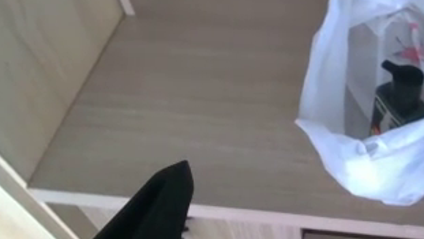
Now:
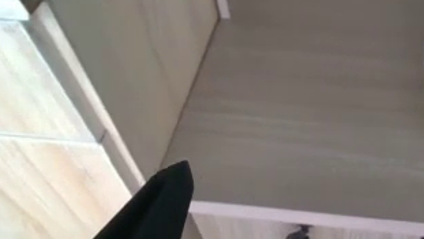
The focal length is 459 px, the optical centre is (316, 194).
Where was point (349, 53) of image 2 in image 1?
[247, 48]
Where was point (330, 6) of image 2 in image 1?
[236, 2]
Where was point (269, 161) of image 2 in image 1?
[147, 154]
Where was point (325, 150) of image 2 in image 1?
[204, 143]
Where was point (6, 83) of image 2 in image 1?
out of view
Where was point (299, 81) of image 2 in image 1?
[192, 75]
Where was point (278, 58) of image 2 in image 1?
[176, 53]
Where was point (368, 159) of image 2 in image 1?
[245, 150]
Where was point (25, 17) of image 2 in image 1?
out of view
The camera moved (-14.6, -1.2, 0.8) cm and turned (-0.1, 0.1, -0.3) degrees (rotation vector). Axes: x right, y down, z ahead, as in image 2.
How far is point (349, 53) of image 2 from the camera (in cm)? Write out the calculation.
Match in image 1: (247, 48)
Lens distortion: small
Without the rotation = (247, 48) rotated by (0.1, -0.1, 0.3) degrees = (247, 47)
Disparity in x = 247 − 349 = -102 px
Pixels from centre = 247 − 316 = -69 px
Depth = (focal length × move right − pixels from centre × move ahead) / disparity = (459 × (-14.6) − (-69) × 0.8) / (-102) = (-6701.4 − (-55.2)) / (-102) = -6646.2 / (-102) = 65.2 cm
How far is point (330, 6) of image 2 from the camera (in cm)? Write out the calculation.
Match in image 1: (236, 2)
Lens distortion: small
Without the rotation = (236, 2) rotated by (0.1, -0.1, 0.3) degrees = (236, 1)
Disparity in x = 236 − 330 = -94 px
Pixels from centre = 236 − 316 = -80 px
Depth = (focal length × move right − pixels from centre × move ahead) / disparity = (459 × (-14.6) − (-80) × 0.8) / (-94) = (-6701.4 − (-64)) / (-94) = -6637.4 / (-94) = 70.6 cm
